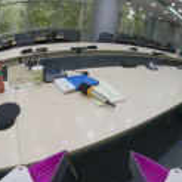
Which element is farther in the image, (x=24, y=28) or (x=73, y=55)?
(x=24, y=28)

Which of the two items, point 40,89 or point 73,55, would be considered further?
point 73,55

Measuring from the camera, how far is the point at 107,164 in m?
1.184

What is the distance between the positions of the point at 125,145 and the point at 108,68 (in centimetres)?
92.5

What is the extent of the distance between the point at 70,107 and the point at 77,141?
25.0cm

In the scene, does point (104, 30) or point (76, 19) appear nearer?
point (104, 30)

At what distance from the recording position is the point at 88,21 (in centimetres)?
577.1

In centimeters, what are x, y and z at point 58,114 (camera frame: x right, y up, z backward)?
(-17.4, -12.2, -66.5)

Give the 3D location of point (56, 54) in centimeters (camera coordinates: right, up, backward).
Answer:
(-56.6, 62.1, -204.4)

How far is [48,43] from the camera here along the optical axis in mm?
3157

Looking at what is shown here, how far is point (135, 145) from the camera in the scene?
1420 mm

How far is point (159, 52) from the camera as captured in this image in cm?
347.9

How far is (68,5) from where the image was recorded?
16.059ft

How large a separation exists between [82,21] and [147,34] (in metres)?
5.189

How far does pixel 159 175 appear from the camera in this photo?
8.6 cm

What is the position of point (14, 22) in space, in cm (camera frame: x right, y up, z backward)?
(-316.0, 286.7, -398.0)

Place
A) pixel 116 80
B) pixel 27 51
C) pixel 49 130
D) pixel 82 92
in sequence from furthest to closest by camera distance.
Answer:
pixel 27 51 > pixel 116 80 > pixel 82 92 > pixel 49 130

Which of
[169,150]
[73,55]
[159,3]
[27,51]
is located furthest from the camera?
[159,3]

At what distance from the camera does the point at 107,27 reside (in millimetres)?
4159

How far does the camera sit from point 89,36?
15.246ft

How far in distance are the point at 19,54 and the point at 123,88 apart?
1792 millimetres

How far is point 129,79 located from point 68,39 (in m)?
2.832

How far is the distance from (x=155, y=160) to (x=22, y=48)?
9.947 ft
